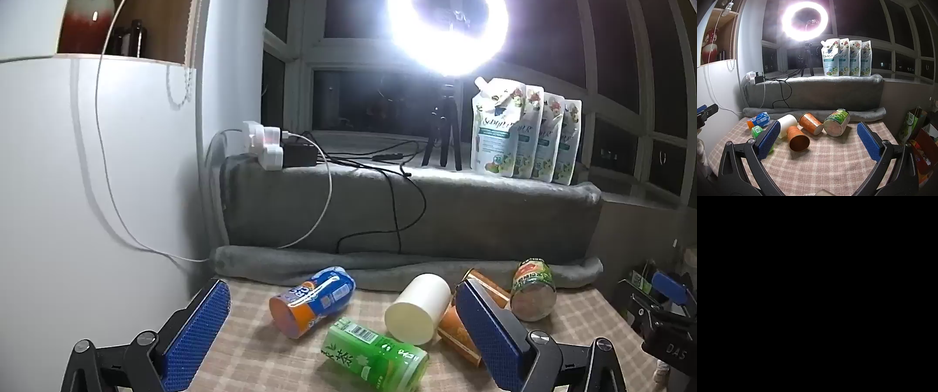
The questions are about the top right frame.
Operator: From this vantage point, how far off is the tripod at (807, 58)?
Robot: 47.5 cm
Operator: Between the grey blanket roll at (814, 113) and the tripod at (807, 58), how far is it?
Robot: 29.3 cm
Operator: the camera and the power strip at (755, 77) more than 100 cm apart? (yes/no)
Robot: no
